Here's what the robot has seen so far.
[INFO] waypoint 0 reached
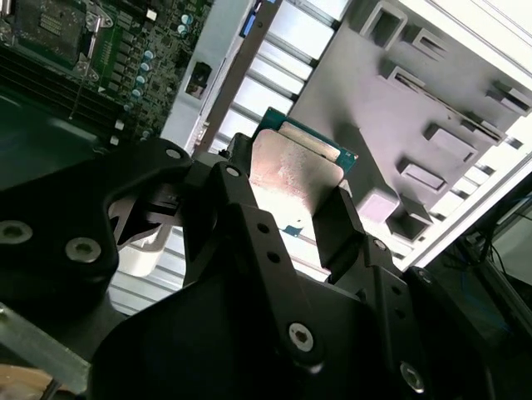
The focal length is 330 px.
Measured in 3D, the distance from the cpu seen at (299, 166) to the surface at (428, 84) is 261 millimetres.
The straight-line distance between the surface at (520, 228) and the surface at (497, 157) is 1159 millimetres.
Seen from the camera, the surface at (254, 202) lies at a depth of 104 millimetres.
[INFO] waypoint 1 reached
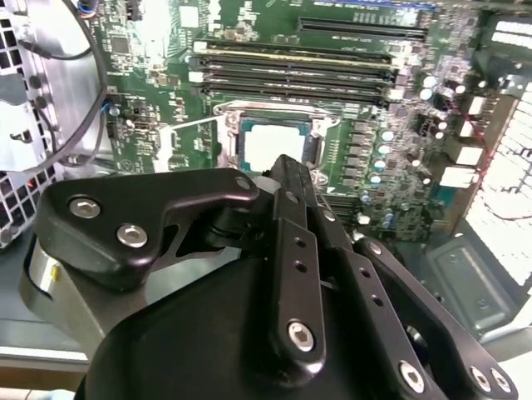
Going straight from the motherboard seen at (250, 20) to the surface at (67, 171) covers 234 millimetres.
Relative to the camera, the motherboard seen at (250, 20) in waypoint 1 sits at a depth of 235 millimetres.
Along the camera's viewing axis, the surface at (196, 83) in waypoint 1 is 250 millimetres out.
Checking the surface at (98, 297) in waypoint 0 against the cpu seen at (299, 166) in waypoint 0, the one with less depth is the surface at (98, 297) in waypoint 0.
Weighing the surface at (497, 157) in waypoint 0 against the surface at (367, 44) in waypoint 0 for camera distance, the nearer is the surface at (367, 44) in waypoint 0.
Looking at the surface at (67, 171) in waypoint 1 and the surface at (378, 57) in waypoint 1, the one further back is the surface at (67, 171) in waypoint 1.
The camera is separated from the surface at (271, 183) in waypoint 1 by 138 millimetres.
